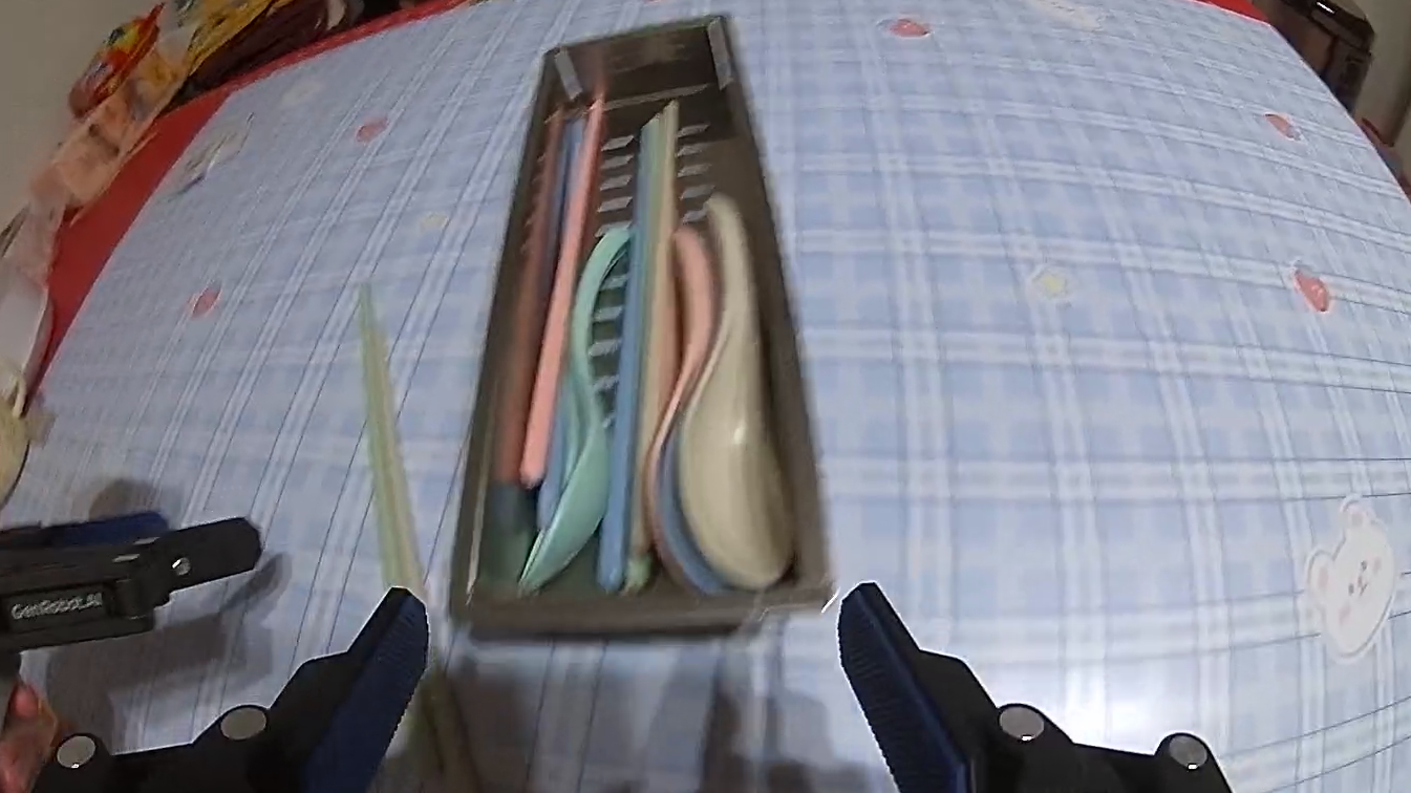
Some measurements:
Can I get the width of the metal tray?

about 0.095 m

Tell me the distance from the viewpoint to the metal tray.

about 0.296 m

